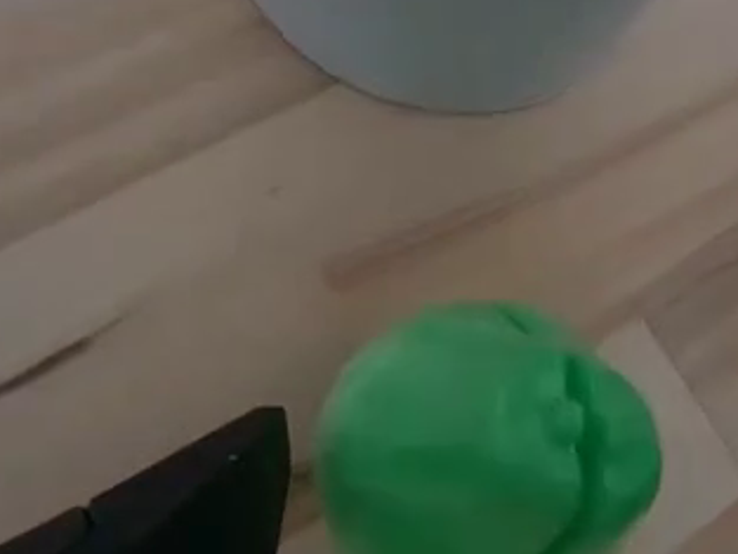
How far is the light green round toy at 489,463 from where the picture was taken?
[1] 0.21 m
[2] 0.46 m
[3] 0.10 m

3

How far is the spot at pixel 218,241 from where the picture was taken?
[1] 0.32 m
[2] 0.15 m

2

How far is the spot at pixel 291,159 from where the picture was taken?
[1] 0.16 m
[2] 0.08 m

1

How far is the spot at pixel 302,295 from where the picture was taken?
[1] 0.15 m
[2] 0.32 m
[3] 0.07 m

1

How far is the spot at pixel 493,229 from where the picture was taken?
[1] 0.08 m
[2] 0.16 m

2

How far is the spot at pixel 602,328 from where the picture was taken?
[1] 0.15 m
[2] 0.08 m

1

